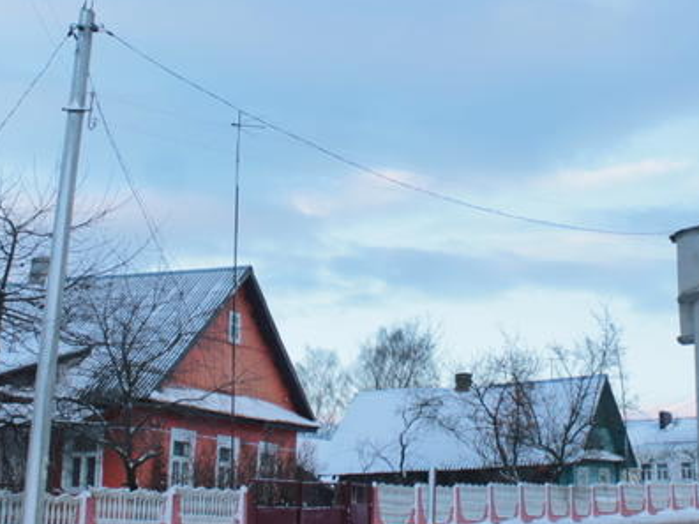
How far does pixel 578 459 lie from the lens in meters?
46.9

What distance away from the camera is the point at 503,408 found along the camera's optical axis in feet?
145

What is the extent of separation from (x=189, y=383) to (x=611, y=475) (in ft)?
96.8

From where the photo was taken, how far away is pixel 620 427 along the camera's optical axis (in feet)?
177

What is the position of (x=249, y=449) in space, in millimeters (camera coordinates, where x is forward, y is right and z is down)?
(34354, -2799, 5316)

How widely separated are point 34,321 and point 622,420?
120 ft

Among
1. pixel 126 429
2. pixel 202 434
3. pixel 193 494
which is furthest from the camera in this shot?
pixel 202 434

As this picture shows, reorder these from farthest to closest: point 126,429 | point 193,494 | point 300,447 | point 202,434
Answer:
point 300,447 > point 202,434 > point 126,429 > point 193,494

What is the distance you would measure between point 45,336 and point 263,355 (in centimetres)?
2062

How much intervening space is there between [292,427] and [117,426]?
29.9ft

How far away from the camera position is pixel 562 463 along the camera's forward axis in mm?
40304

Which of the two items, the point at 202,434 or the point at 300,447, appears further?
the point at 300,447

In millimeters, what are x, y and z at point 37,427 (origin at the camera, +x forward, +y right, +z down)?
(15220, -3853, 2055)

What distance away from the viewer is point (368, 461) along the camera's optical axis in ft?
162

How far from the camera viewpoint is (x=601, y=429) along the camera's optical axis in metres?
51.5

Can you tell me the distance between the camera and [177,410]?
100ft

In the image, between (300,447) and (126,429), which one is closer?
(126,429)

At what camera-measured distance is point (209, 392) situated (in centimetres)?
3152

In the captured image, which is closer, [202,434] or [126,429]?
[126,429]

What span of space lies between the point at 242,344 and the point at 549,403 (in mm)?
15827

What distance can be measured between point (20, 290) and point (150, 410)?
6405 mm

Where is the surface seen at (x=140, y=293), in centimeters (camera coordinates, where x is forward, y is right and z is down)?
(3449, -593, 89)

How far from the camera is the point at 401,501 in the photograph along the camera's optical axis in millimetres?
28653
